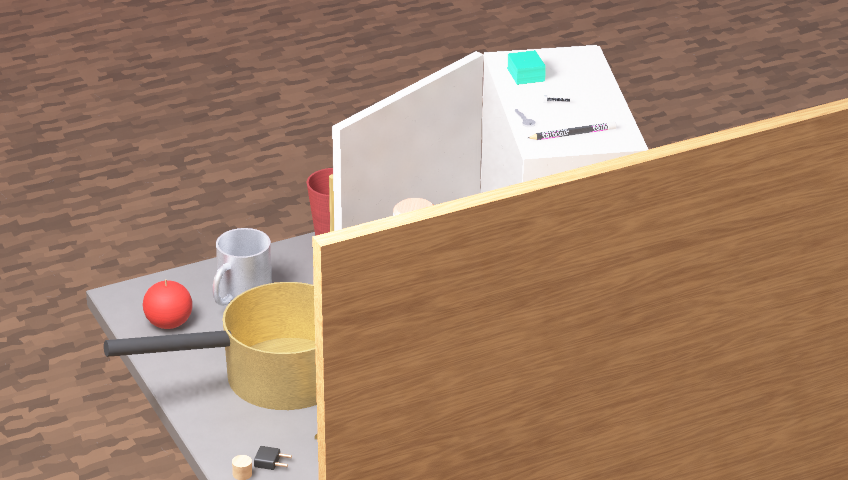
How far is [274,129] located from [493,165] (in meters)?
1.829

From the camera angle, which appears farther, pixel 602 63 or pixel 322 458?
pixel 602 63

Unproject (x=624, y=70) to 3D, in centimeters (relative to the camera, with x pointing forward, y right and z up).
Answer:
(522.5, 48.3, 40.8)

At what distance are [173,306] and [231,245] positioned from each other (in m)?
0.145

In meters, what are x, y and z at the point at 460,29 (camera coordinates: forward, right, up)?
(5.398, 0.091, 0.524)

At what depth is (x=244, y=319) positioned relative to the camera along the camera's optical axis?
2996 millimetres

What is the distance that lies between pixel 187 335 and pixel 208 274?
1.046 feet

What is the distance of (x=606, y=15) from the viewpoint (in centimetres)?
546.7

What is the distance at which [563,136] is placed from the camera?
2910 millimetres

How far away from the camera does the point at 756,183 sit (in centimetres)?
239.1

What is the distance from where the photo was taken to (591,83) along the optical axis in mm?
3035

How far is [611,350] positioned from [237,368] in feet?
2.208

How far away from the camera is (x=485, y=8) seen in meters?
5.495

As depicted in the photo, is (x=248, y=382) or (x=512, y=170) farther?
(x=512, y=170)

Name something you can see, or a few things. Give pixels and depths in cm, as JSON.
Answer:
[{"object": "plug", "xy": [269, 458], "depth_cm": 280.3}, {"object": "block", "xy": [526, 67], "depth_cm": 301.9}]

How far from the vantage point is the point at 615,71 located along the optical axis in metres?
5.220

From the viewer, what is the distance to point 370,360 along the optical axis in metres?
2.263
